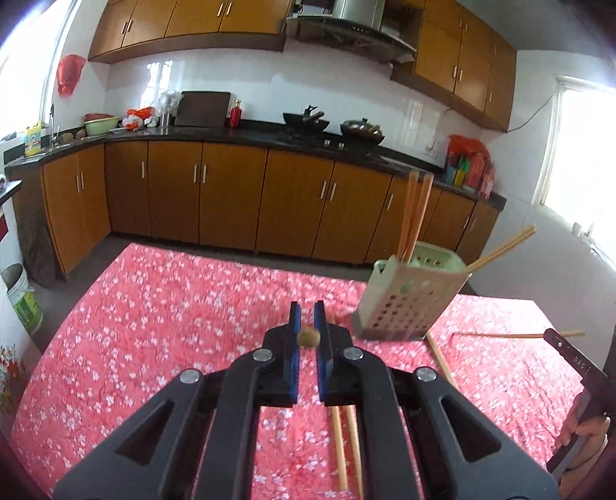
Compare the depth of the spot at (499,302) and the spot at (387,329). Which is farther? Answer in a sentence.
Answer: The spot at (499,302) is more distant.
Along the viewing direction, how far away is the spot at (241,160)? Answer in a sentence.
Answer: I'd estimate 1228 mm.
What's nearer the camera in this picture, the spot at (261,377) or the spot at (328,261)? Tell me briefly.
Answer: The spot at (261,377).
Looking at this photo, what's the depth of the spot at (274,245)? Tell me briefly.
Answer: Somewhere near 1539 mm.
What's the spatial distance between the spot at (328,261) and the spot at (387,329)? Tell me briefly.
Answer: Just about 1373 mm.
Let me know the depth of the spot at (249,147). Tell me briefly.
Answer: Roughly 1194 mm from the viewpoint.
What's the length of the vector from the spot at (499,302) to the spot at (241,160)? Answer in a sentence.
Answer: It's about 1346 mm.
